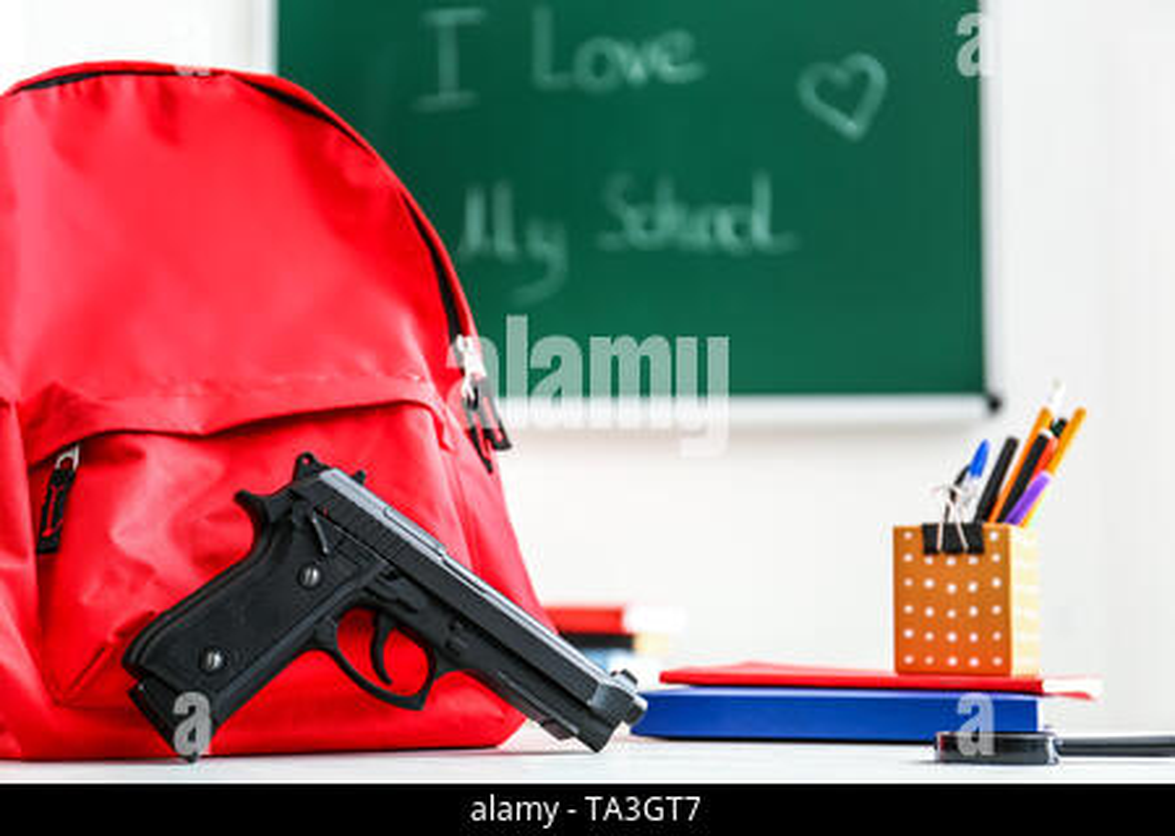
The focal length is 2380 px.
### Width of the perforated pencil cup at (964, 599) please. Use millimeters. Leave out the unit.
87

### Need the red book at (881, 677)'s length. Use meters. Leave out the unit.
0.239

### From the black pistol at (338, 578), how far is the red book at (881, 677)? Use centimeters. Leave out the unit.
31.6

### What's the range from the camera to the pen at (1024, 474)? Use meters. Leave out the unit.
1.325

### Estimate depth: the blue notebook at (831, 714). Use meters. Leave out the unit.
1.228

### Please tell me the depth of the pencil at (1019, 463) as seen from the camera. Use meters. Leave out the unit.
1.329

